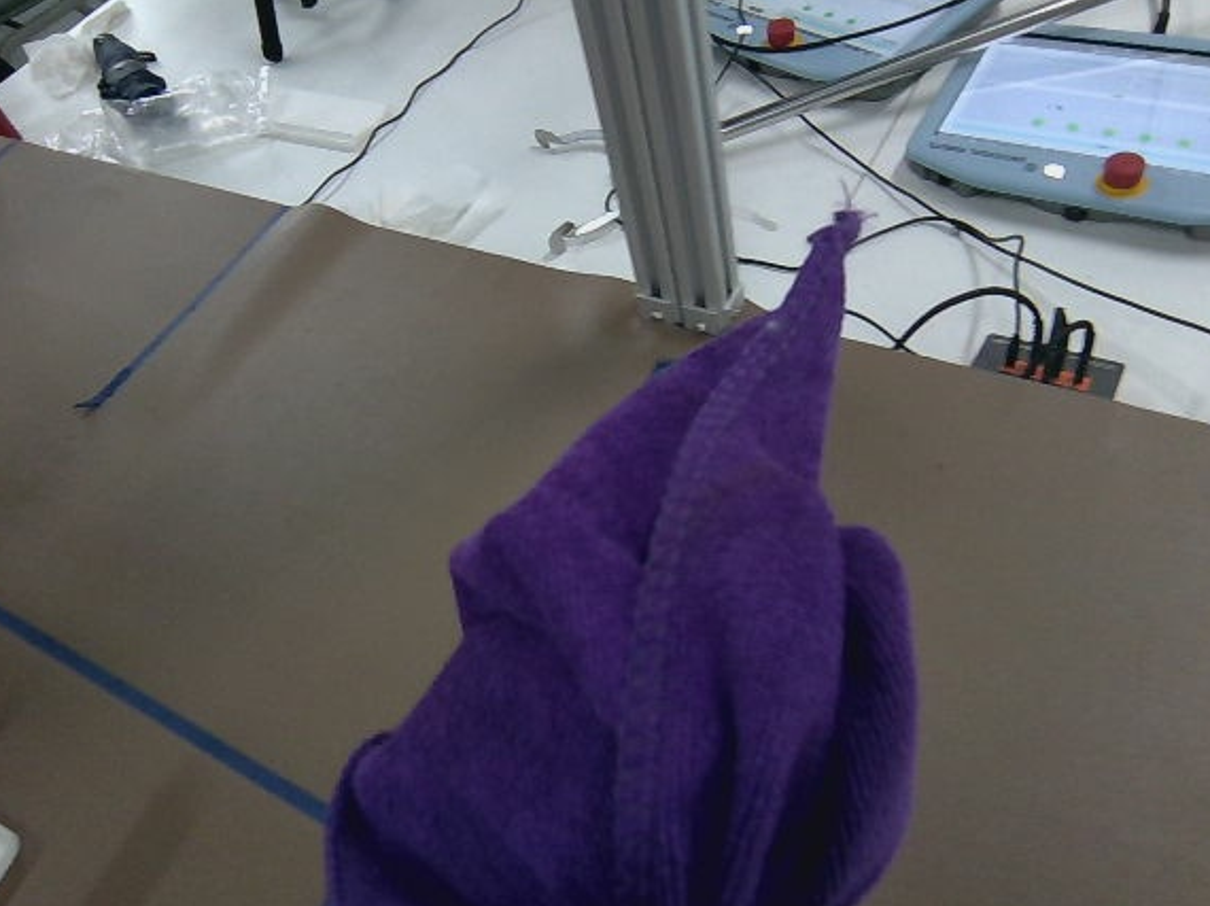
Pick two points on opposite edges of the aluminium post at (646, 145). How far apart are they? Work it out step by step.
True span ≈ 6.8 cm
Endpoints: (605, 151), (721, 136)
Apparent span = √((721 − 605)² + (151 − 136)²) = 117 px
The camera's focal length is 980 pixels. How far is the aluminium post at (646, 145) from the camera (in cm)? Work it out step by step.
Distance = focal length × true span ÷ apparent span = 980 × 6.8 ÷ 117 = 57.0 cm
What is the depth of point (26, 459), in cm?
72.7
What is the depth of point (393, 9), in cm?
124.8
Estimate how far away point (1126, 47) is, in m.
0.853
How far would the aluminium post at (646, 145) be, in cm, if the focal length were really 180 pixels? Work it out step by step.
Distance = focal length × true span ÷ apparent span = 180 × 6.8 ÷ 117 = 10.5 cm
